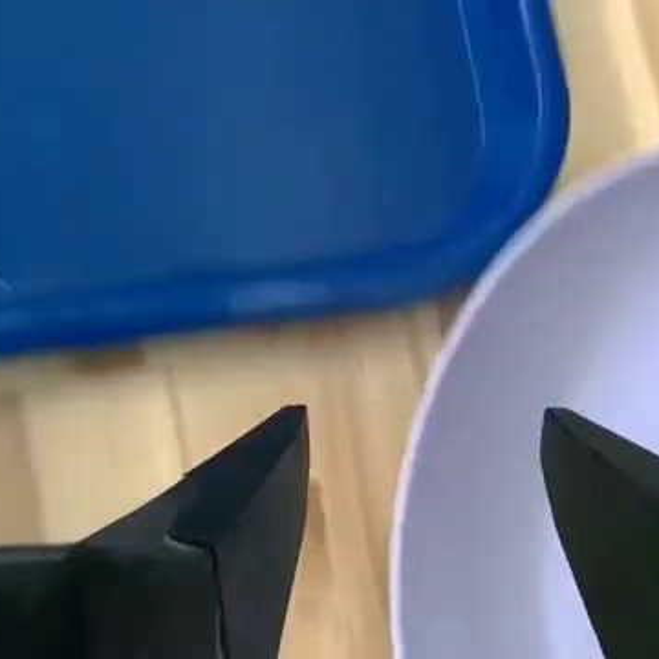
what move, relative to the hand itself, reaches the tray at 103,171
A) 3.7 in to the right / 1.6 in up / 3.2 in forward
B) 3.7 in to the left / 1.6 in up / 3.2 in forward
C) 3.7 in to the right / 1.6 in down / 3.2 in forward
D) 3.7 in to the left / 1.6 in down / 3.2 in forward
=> B
